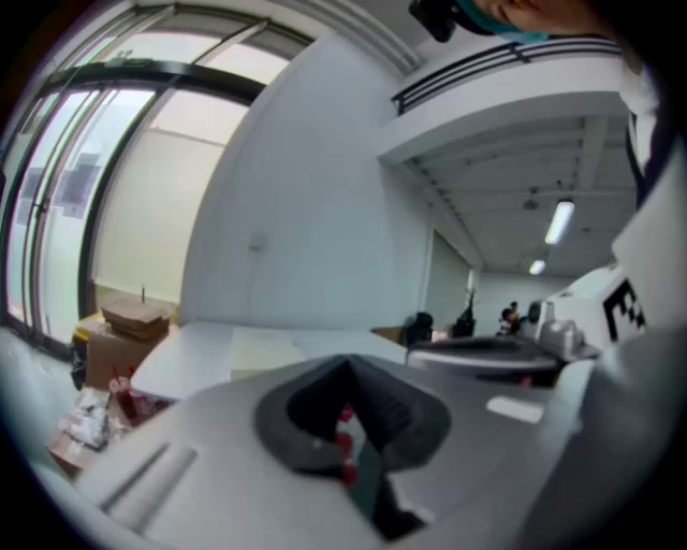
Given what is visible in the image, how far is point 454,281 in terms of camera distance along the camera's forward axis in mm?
3352

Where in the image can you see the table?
[184,360]

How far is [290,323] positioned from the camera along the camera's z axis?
1.011 metres

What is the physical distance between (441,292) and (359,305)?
2359 mm

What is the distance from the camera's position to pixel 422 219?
6.348 ft

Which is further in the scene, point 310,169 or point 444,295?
point 444,295

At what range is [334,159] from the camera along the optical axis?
111.5 cm

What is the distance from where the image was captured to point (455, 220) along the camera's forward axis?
242.3 centimetres

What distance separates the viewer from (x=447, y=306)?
3166mm

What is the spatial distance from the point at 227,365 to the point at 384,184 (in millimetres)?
1783

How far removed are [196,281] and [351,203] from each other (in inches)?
46.28

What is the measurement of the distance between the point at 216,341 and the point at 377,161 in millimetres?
1853

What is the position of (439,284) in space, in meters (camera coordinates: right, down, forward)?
(1.796, 0.163, 2.803)

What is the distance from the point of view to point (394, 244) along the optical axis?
5.245 ft

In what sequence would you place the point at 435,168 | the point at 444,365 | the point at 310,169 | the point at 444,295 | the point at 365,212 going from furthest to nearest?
the point at 444,295
the point at 435,168
the point at 365,212
the point at 310,169
the point at 444,365

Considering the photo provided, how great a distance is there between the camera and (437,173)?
66.69 inches

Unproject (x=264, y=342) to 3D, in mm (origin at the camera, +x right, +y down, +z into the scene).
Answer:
(-313, 261, 571)

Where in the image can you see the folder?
[263, 351]

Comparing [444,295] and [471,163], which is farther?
[444,295]
